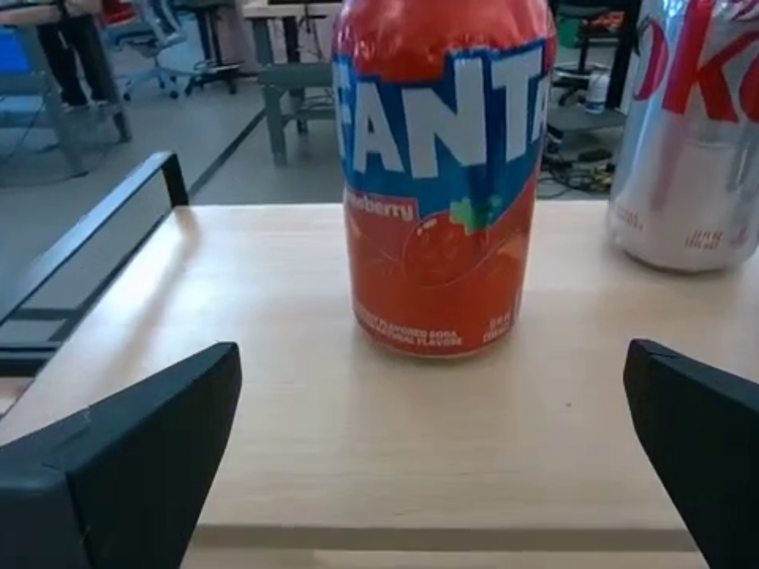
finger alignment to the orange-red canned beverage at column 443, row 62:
2 millimetres right and 62 millimetres up.
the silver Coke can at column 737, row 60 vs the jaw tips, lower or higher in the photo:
Higher.
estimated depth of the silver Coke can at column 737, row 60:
173 millimetres.
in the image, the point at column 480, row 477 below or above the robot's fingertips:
Below.
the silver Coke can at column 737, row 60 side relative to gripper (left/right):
Right.
